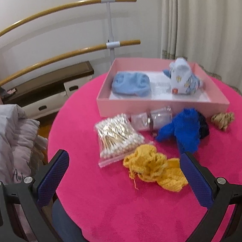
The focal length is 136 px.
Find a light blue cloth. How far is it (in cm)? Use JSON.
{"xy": [131, 85], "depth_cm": 39.1}
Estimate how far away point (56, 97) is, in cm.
132.3
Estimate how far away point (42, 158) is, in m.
0.77
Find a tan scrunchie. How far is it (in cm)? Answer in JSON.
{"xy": [223, 119], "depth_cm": 25.4}
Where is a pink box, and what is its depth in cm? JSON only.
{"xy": [162, 105], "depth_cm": 29.9}
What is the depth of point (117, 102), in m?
0.31
